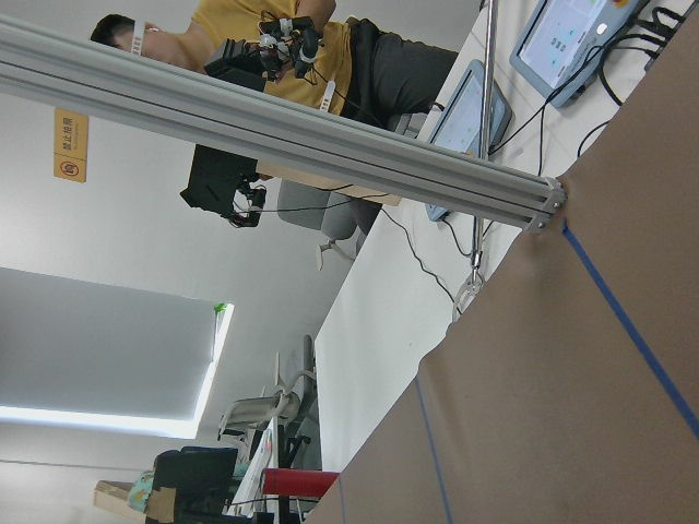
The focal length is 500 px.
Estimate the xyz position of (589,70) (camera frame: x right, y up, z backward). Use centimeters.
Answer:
(34.5, 27.5, -72.9)

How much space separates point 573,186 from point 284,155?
345 mm

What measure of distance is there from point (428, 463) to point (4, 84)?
2.393ft

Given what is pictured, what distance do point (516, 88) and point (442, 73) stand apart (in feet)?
1.63

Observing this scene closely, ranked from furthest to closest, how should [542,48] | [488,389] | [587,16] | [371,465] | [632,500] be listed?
[371,465] > [542,48] > [587,16] > [488,389] > [632,500]

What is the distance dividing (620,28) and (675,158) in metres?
0.31

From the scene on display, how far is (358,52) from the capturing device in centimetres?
152.2

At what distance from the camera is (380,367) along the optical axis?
4.234 ft

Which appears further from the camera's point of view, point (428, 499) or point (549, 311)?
point (428, 499)

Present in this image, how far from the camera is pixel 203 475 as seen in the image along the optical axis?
2081mm

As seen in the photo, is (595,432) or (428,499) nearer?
(595,432)

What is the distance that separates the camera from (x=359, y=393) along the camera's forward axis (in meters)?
1.38

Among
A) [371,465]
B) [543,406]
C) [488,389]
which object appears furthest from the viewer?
[371,465]

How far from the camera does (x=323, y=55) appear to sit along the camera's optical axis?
149.3 centimetres

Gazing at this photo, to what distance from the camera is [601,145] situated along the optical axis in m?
0.57

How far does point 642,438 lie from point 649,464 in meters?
0.02

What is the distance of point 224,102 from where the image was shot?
1.574 ft

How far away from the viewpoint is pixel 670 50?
0.51 m

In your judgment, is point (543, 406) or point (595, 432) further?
point (543, 406)

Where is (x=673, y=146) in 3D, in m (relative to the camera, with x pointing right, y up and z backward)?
(0.312, 0.110, -0.488)

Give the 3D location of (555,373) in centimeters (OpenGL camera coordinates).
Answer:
(23.4, -13.0, -57.8)

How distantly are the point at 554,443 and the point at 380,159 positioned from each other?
0.37m

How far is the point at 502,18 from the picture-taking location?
40.81 inches
